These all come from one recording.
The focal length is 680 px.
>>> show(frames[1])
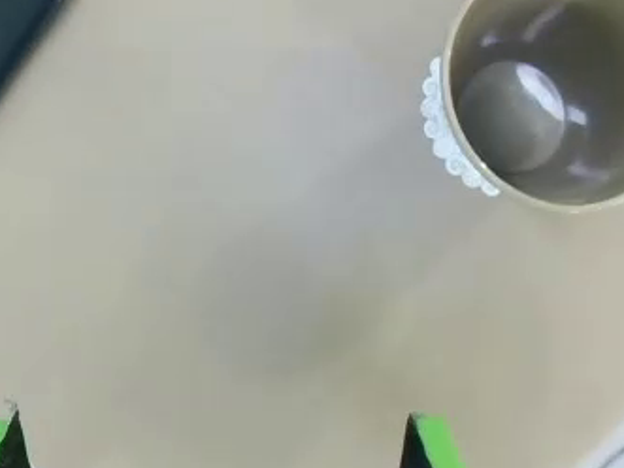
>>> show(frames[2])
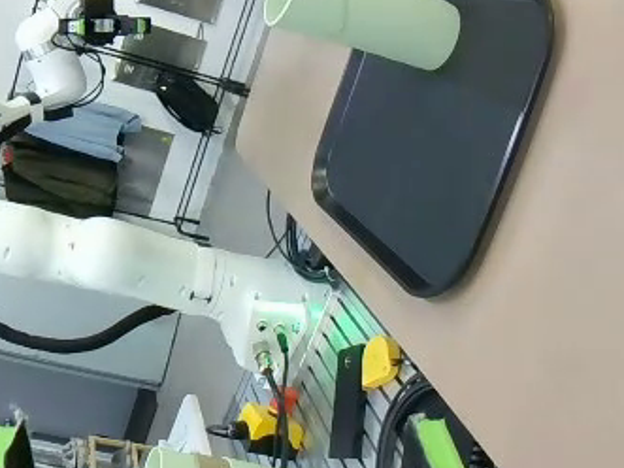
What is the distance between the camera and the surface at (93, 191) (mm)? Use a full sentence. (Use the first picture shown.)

The camera is separated from the surface at (93, 191) by 414 millimeters.

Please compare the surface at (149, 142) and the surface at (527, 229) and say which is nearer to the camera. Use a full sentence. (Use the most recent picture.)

Between the surface at (149, 142) and the surface at (527, 229), the one closer to the camera is the surface at (527, 229).

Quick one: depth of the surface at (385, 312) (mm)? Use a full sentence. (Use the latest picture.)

Judging by eye, the surface at (385, 312) is 598 millimeters from the camera.

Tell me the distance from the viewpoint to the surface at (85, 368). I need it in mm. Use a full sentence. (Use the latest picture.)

In camera coordinates, the surface at (85, 368) has a depth of 4596 millimeters.

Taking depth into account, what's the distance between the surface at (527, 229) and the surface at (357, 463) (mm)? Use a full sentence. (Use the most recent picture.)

In the real scene, the surface at (527, 229) and the surface at (357, 463) are separated by 492 millimeters, point to point.

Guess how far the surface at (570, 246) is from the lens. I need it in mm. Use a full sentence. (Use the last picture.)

The distance between the lens and the surface at (570, 246) is 414 millimeters.

